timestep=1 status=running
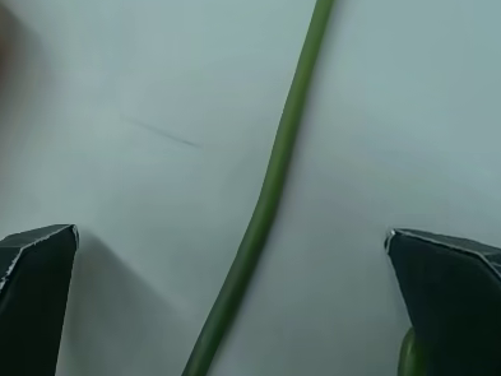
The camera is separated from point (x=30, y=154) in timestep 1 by 114 mm.
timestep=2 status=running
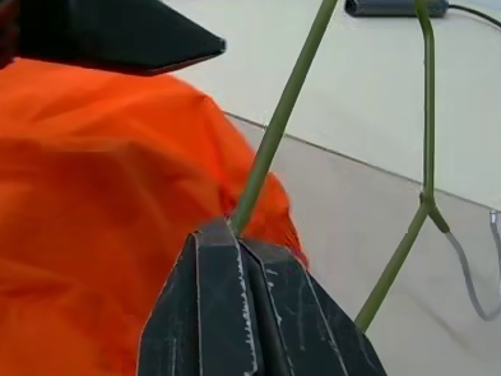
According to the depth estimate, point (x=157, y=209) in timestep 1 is 110 mm from the camera.
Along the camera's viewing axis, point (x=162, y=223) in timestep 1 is 109 mm out.
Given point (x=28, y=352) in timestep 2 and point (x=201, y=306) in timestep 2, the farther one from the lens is point (x=28, y=352) in timestep 2.
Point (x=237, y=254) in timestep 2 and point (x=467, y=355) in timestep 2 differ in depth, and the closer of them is point (x=237, y=254) in timestep 2.
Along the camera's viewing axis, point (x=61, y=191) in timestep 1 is 111 mm out.
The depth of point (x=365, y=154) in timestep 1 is 116 mm.
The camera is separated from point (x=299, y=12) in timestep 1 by 127 mm.
